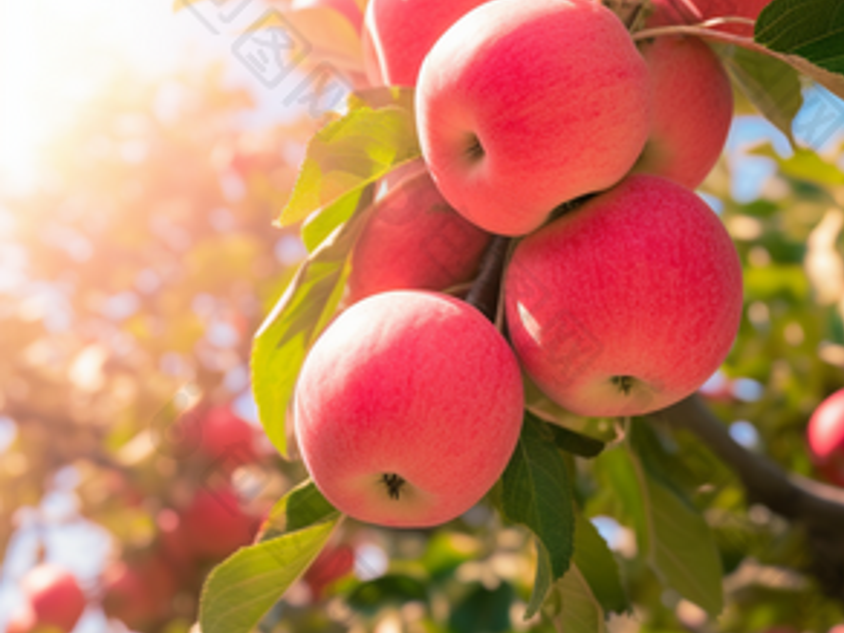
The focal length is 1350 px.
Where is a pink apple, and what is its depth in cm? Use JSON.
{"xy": [530, 108], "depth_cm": 37.6}
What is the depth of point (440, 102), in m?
0.390
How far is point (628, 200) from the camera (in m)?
0.397
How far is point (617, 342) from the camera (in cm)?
38.9
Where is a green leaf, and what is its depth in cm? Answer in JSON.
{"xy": [299, 328], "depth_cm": 45.6}
